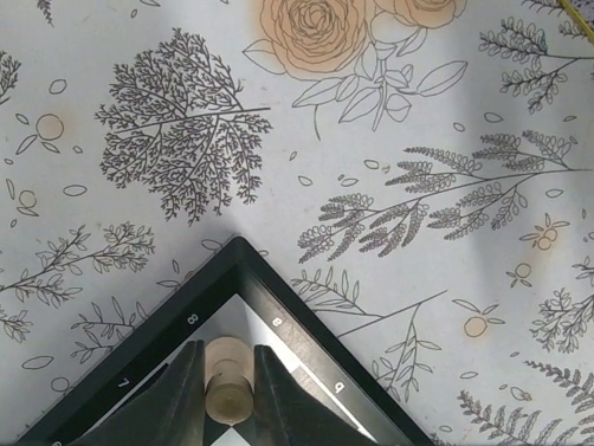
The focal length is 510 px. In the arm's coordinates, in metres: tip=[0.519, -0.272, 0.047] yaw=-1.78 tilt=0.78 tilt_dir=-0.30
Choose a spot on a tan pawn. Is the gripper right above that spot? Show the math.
Tan pawn: at (227, 351)
Going straight down, the gripper lands at: (229, 345)
Offset right in the picture ~ -0.001 m
Offset up in the picture ~ -0.002 m
Picture right, in the arm's axes = (cos(yaw), sin(yaw)) = (cos(-1.78), sin(-1.78)) = (-0.208, -0.978)
Picture up, in the arm's axes = (-sin(yaw), cos(yaw)) = (0.978, -0.208)
Move = offset right * picture right + offset up * picture up = -0.001 * (-0.208, -0.978) + (-0.002) * (0.978, -0.208) = (-0.002, 0.001) m
Goal = tip + move = (0.519, -0.272) + (-0.002, 0.001) = (0.517, -0.271) m
Length of the move = sqrt((-0.002)**2 + 0.001**2) = 0.002 m
Lined up (within 0.02 m)? 0.002 < 0.02, so yes
